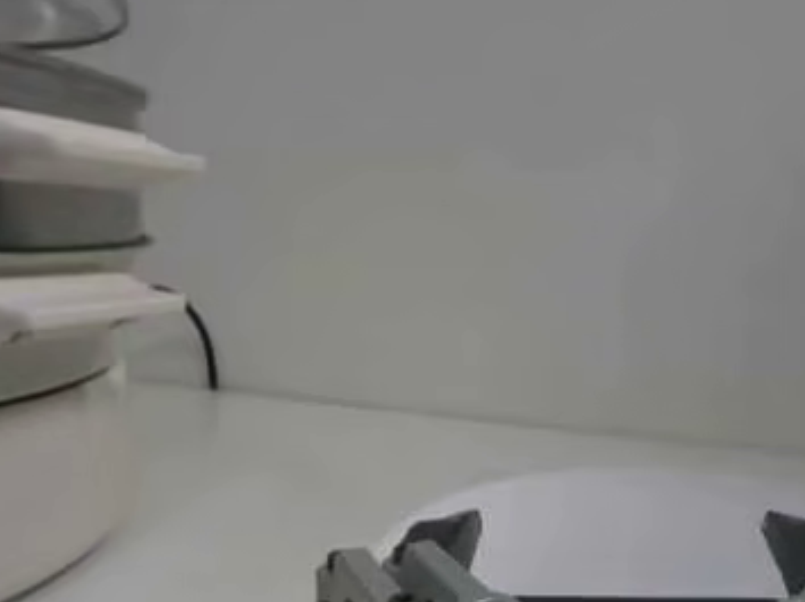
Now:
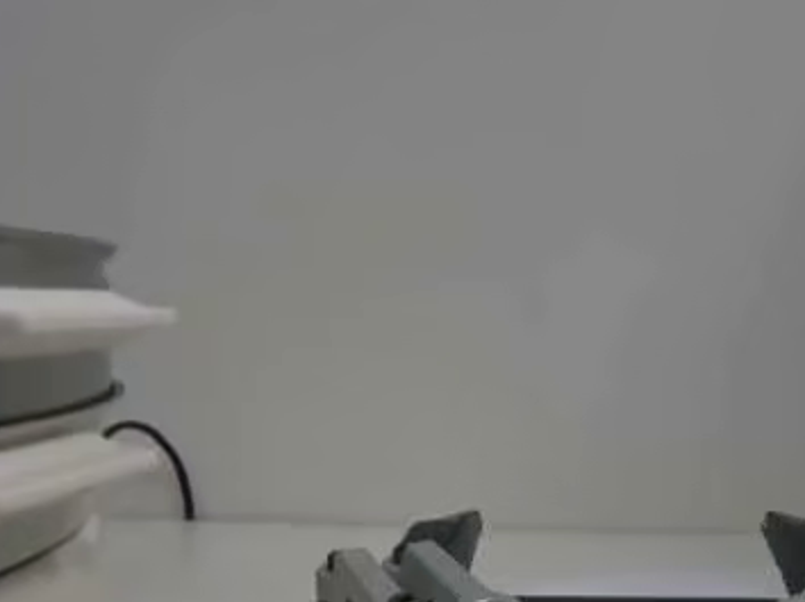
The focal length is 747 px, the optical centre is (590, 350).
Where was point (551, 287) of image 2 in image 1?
[581, 188]
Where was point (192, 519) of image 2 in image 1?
[215, 388]
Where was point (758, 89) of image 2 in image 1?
out of view
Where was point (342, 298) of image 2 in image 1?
[371, 183]
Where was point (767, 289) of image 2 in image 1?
[799, 209]
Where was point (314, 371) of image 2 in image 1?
[340, 254]
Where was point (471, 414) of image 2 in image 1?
[491, 310]
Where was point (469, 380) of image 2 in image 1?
[492, 276]
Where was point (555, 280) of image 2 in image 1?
[586, 182]
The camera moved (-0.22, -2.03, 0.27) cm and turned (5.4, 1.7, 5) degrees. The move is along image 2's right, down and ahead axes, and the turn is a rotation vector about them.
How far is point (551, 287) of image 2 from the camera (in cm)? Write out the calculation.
Same point in image 1: (581, 188)
Lens distortion: small
With the camera's turn undone = (581, 188) rotated by (-5.4, -1.7, -5) degrees = (548, 263)
Parallax in y = 263 - 287 = -24 px
Pixels from centre = 263 - 350 = -87 px
Depth = (focal length × move down - pixels from centre × move ahead) / parallax = (747 × (-2.03) - (-87) × 0.27) / (-24) = (-1516.41 - (-23.49)) / (-24) = -1492.92 / (-24) = 62.2 cm
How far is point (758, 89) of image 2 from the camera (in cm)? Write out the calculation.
Same point in image 1: out of view, so can't triangulate
Depth ≈ 59.5 cm
